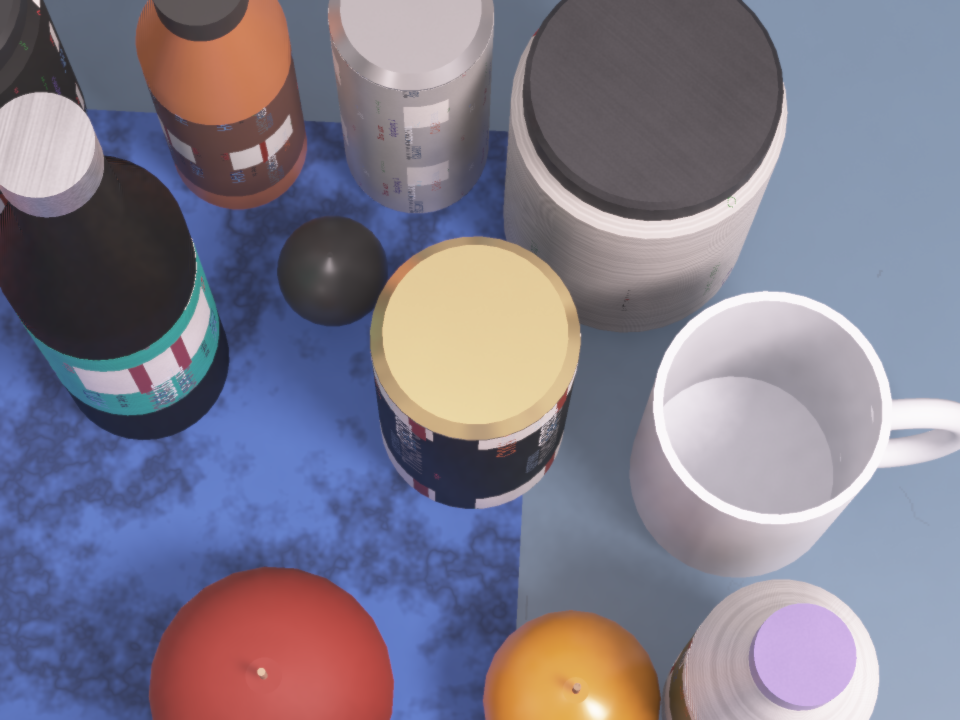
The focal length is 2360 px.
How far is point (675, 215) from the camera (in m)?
0.737
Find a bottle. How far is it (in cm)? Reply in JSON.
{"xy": [775, 659], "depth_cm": 68.7}
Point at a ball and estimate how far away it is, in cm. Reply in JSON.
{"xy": [332, 271], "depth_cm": 82.7}
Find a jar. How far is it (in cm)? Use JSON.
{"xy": [642, 151], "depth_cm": 73.3}
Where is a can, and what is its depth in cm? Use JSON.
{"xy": [414, 97], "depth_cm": 75.3}
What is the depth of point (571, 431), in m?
0.855
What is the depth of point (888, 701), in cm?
83.2
